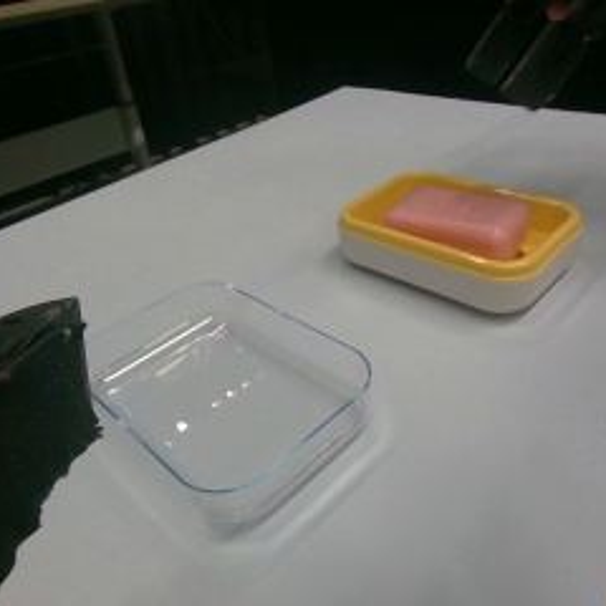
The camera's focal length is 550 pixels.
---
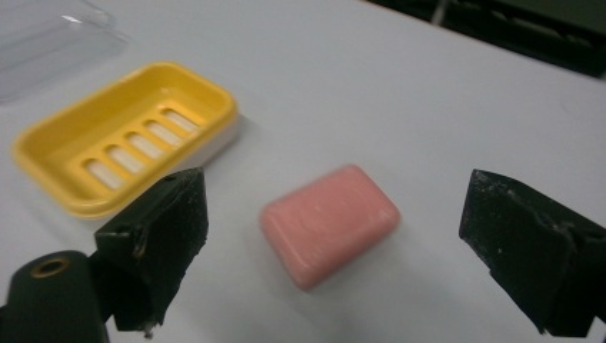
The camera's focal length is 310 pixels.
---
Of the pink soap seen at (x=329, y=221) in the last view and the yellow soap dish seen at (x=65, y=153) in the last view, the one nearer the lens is the pink soap.
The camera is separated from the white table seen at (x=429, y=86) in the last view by 32.4cm.
